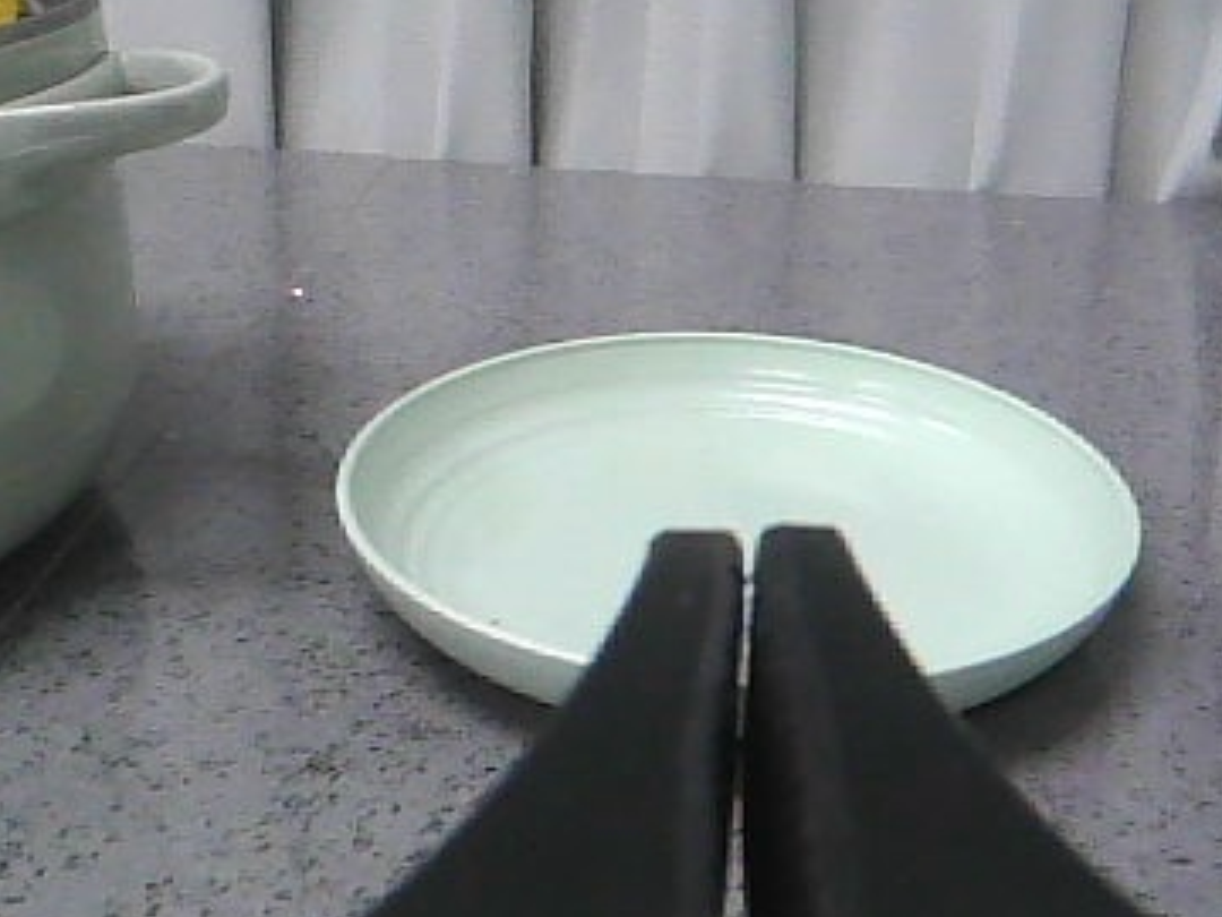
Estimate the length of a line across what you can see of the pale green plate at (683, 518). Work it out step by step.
Physical size ≈ 19.1 cm
Edge pixels: (336, 510), (1141, 529)
Size in the image = sqrt((1141 - 336)^2 + (529 - 510)^2) = 805 px
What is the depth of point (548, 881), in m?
0.074
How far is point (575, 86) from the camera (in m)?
0.818
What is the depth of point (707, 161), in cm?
81.6
